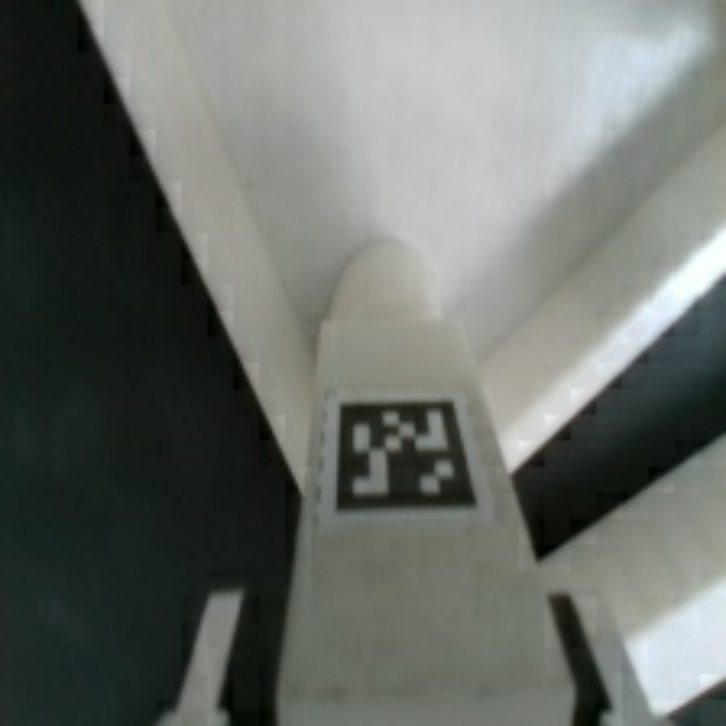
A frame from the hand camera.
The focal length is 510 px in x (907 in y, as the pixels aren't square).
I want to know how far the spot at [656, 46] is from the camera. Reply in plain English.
132 mm, roughly.
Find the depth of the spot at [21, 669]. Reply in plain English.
Approximately 174 mm.
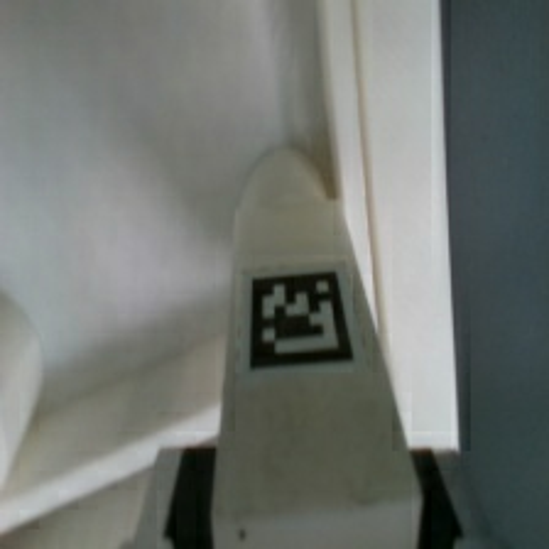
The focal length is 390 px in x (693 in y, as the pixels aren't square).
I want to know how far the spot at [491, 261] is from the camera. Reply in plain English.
154 mm, roughly.
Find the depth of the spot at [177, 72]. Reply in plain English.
Approximately 128 mm.
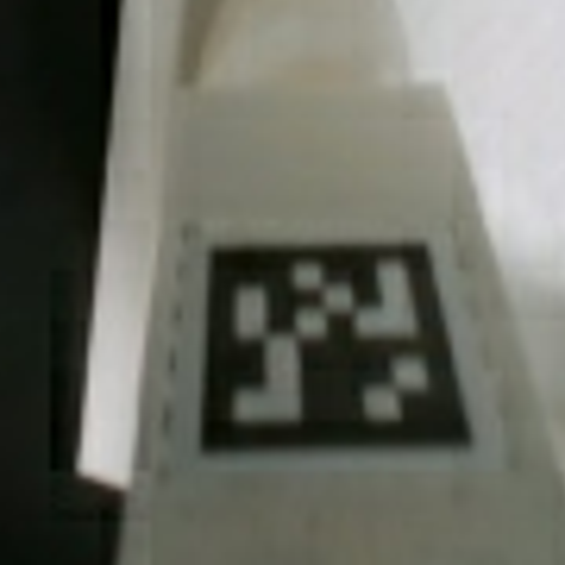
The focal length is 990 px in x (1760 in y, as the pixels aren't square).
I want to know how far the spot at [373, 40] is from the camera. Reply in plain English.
142 mm, roughly.
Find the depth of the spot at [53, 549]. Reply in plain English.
Approximately 172 mm.
